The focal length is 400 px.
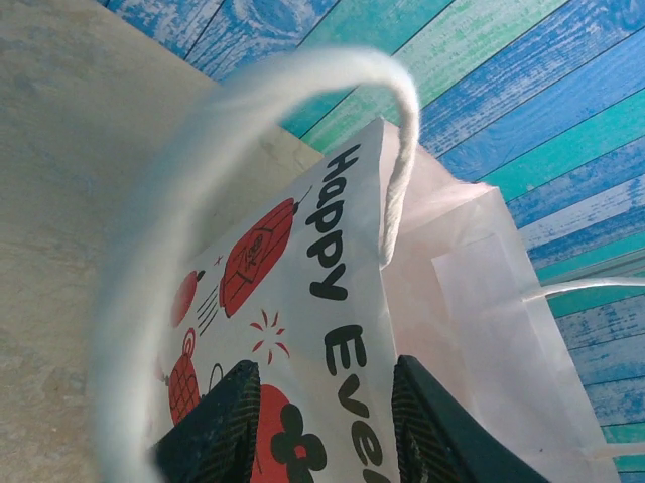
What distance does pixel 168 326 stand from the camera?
0.765ft

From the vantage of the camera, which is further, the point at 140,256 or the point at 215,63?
the point at 215,63

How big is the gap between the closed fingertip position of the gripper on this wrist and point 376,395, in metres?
0.019

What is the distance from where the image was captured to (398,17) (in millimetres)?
454

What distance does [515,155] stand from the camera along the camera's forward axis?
2.071 feet

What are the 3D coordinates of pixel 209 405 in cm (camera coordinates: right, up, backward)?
(-2.0, -2.9, -6.9)

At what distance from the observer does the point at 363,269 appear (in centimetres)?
11.8

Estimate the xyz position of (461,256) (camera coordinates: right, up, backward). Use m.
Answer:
(0.081, -0.008, -0.233)

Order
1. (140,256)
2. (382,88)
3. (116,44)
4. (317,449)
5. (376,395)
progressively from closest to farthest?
(376,395) → (317,449) → (140,256) → (116,44) → (382,88)

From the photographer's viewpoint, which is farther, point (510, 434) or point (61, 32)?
point (61, 32)

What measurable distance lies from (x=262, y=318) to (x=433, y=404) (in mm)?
96

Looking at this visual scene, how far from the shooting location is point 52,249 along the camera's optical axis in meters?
0.295

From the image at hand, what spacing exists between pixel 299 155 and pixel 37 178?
1.072 feet

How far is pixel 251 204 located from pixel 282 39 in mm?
206

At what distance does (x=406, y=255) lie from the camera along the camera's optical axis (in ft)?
0.803

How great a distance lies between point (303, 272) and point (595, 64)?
0.560m

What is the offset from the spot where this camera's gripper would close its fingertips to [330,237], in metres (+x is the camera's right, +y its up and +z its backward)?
(0.001, 0.035, -0.041)

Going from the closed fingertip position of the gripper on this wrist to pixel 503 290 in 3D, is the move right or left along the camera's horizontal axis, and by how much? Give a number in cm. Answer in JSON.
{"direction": "right", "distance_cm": 9.8}

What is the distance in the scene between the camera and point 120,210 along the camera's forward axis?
1.127ft

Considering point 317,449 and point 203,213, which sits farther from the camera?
point 203,213

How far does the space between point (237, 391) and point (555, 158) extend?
70.4 centimetres

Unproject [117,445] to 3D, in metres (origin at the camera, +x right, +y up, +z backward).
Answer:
(-0.145, -0.142, -0.272)

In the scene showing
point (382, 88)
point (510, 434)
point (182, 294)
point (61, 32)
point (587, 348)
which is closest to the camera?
point (510, 434)

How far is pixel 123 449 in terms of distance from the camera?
27.3cm

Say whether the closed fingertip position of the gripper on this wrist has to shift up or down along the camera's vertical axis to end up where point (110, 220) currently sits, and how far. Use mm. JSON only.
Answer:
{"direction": "up", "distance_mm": 51}

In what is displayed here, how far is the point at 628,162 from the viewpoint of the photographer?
0.641 metres

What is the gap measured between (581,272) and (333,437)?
1005mm
